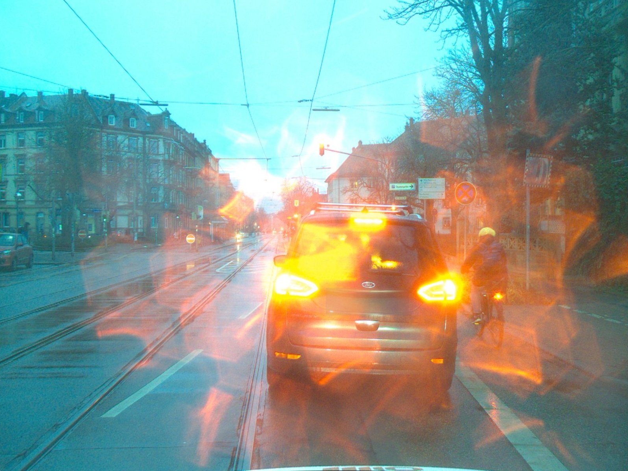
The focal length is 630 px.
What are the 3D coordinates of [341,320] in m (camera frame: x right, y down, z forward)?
(0.24, 0.69, 5.45)

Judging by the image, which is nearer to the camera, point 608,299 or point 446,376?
point 446,376

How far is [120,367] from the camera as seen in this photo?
728 cm

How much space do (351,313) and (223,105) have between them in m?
34.7

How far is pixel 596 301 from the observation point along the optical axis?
45.9ft

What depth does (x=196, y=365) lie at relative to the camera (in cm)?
735

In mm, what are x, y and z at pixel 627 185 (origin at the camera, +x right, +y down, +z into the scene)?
(8173, -1253, 16222)

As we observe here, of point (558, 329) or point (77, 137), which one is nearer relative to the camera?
point (558, 329)

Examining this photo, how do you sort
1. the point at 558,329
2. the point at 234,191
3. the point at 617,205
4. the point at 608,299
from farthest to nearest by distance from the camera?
the point at 234,191, the point at 617,205, the point at 608,299, the point at 558,329

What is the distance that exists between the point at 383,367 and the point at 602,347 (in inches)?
191

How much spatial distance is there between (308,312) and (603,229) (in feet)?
43.7

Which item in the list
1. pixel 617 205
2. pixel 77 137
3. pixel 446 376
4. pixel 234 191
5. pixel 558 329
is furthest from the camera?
pixel 77 137

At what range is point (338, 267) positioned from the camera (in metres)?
5.57

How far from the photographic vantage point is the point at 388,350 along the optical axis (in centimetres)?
542

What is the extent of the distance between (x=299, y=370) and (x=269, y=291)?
707 millimetres

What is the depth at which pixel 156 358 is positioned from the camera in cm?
790

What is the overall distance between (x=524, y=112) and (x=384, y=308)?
17.1 m

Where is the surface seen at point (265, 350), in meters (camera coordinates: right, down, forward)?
(-0.42, 0.94, 5.49)

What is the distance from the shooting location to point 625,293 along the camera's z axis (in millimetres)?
15146

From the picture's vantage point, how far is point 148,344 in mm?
8941

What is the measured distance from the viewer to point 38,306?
13.5 m

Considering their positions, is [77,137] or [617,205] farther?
[77,137]

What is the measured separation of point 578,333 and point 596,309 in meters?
2.71
